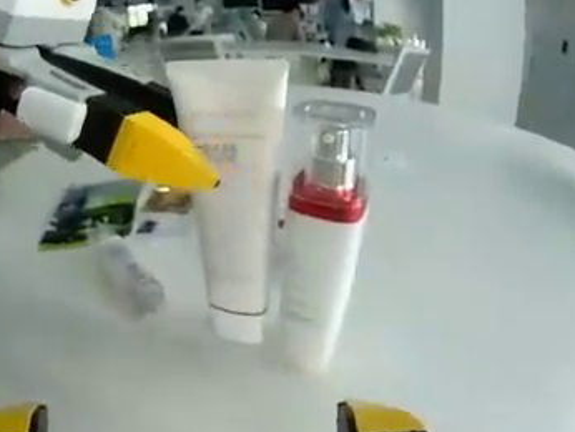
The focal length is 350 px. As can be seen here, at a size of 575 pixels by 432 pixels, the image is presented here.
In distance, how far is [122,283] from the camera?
25.8 cm

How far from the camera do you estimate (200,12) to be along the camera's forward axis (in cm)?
508.8

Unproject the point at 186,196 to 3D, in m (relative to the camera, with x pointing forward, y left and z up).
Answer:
(0.425, 0.124, 0.025)

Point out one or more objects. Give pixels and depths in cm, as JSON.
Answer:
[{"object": "tube", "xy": [236, 195], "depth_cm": 18.3}]

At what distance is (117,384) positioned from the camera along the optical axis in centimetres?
19.7

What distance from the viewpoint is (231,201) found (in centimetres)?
18.5

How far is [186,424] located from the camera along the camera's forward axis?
181 millimetres

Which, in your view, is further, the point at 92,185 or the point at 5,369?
the point at 92,185

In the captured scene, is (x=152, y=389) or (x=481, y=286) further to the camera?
(x=481, y=286)

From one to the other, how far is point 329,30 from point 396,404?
4338 mm

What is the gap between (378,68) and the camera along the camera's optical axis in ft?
11.127

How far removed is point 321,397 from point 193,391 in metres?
0.085

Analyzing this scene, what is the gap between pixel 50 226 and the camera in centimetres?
35.8

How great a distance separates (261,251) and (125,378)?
5.10 inches

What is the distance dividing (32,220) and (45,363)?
0.835 ft

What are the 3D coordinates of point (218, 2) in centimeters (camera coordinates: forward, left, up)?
(499.2, 88.3, 355.5)

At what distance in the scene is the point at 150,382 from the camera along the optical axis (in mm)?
204

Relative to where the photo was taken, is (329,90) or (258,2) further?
(258,2)
